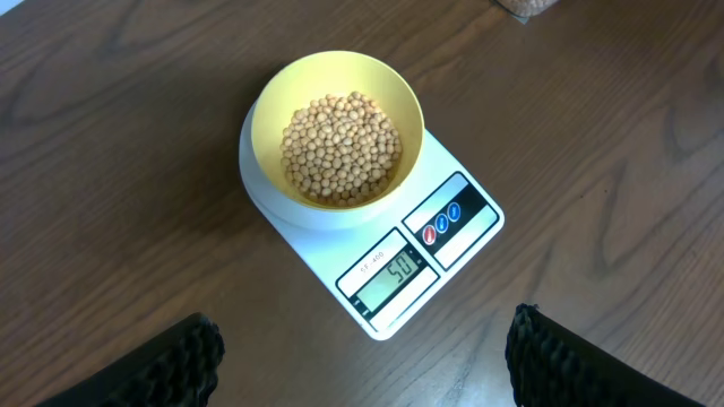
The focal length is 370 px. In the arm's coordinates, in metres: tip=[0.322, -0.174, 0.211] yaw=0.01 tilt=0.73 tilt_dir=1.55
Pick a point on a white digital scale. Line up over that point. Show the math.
White digital scale: at (382, 261)
Where the gripper would land: (355, 315)
Error right in the image ≈ 0.021 m
Error up in the image ≈ 0.042 m
Image right, in the arm's axes = (cos(yaw), sin(yaw)) = (cos(0.01), sin(0.01)) = (1.000, 0.010)
Image up, in the arm's axes = (-sin(yaw), cos(yaw)) = (-0.010, 1.000)
Move = error right × image right + error up × image up = 0.021 × (1.000, 0.010) + 0.042 × (-0.010, 1.000) = (0.021, 0.042) m
Goal = tip + move = (0.322, -0.174) + (0.021, 0.042) = (0.343, -0.132) m
Length of the move = √(0.021² + 0.042²) = 0.047 m
Lined up already (within 0.02 m)? 0.047 ≥ 0.02, so no
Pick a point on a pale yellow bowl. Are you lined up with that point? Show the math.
Pale yellow bowl: at (337, 72)
Where the gripper would land: (355, 315)
Error right in the image ≈ -0.017 m
Error up in the image ≈ 0.178 m
Image right, in the arm's axes = (cos(yaw), sin(yaw)) = (cos(0.01), sin(0.01)) = (1.000, 0.010)
Image up, in the arm's axes = (-sin(yaw), cos(yaw)) = (-0.010, 1.000)
Move = error right × image right + error up × image up = -0.017 × (1.000, 0.010) + 0.178 × (-0.010, 1.000) = (-0.019, 0.178) m
Goal = tip + move = (0.322, -0.174) + (-0.019, 0.178) = (0.303, 0.004) m
Length of the move = √((-0.019)² + 0.178²) = 0.179 m
Lined up (within 0.02 m)? 0.179 ≥ 0.02, so no
